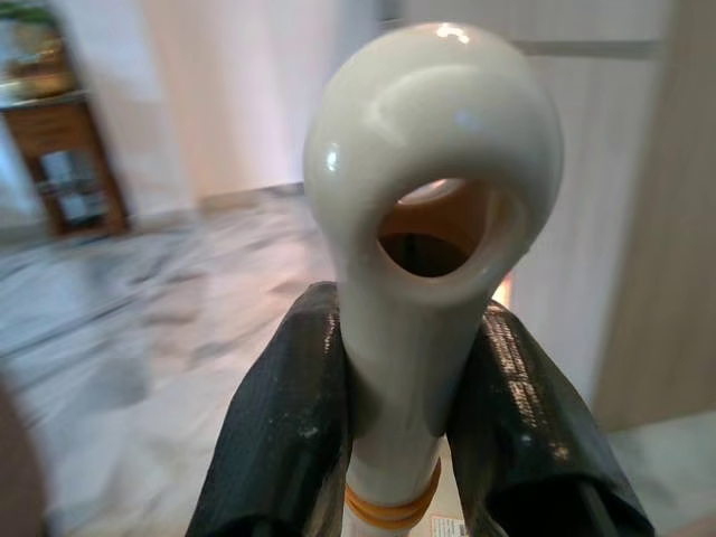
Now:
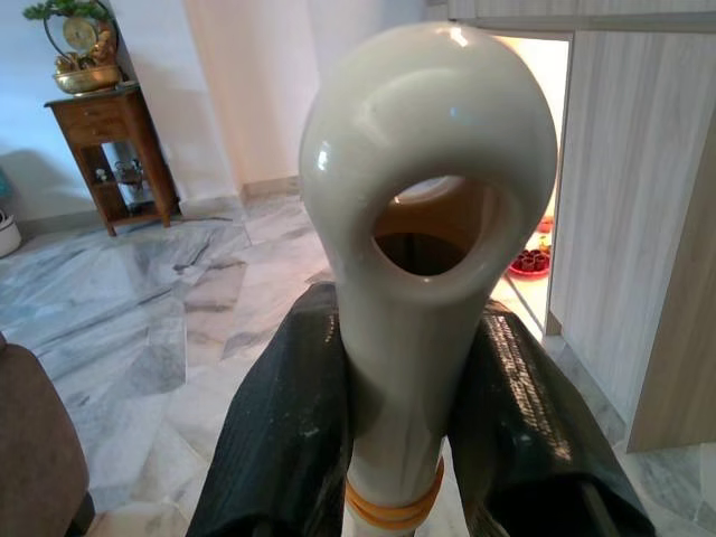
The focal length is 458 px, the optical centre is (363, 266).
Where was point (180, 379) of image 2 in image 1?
[143, 393]
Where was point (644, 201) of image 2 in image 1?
[593, 206]
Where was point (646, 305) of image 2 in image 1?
[597, 300]
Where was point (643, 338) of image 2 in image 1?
[596, 330]
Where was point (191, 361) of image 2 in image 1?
[154, 375]
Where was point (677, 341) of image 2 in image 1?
[624, 332]
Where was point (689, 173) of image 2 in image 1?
[631, 180]
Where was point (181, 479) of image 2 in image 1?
[151, 493]
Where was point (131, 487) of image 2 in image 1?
[95, 504]
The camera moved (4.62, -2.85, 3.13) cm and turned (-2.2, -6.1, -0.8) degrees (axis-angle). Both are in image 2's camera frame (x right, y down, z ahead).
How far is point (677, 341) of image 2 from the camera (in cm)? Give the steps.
Same point in image 1: (624, 332)
Lens distortion: small
With the camera's turn undone = (624, 332) rotated by (2.2, 6.1, 0.8) degrees = (691, 322)
Parallax in y = 322 - 341 = -19 px
Pixels from centre = 322 - 266 = 56 px
Depth = (focal length * move down - pixels from centre * move ahead) / parallax = (458 * (-2.85) - 56 * 3.13) / (-19) = (-1305.3 - 175.28) / (-19) = -1480.58 / (-19) = 77.9 cm
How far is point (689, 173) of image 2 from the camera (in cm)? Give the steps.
Same point in image 1: (631, 180)
Lens distortion: small
With the camera's turn undone = (631, 180) rotated by (2.2, 6.1, 0.8) degrees = (705, 159)
Parallax in x = 705 - 689 = 16 px
Pixels from centre = 705 - 363 = 342 px
Depth = (focal length * move right - pixels from centre * move ahead) / parallax = (458 * 4.62 - 342 * 3.13) / 16 = (2115.96 - 1070.46) / 16 = 1045.5 / 16 = 65.3 cm
